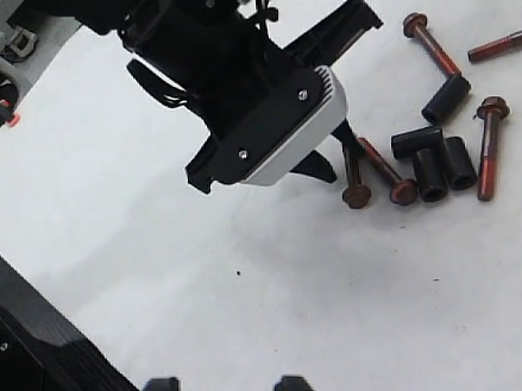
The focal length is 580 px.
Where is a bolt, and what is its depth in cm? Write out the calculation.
Pixel: (492, 109)
Edges: (493, 96), (493, 199)
Apparent size = 199 - 96 = 103 px
Actual size ≈ 7.3 cm
Depth = focal length * actual size / apparent size = 580 * 7.3 / 103 = 41.1 cm
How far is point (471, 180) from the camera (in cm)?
39.0
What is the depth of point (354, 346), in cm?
38.8
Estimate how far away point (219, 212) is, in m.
0.500
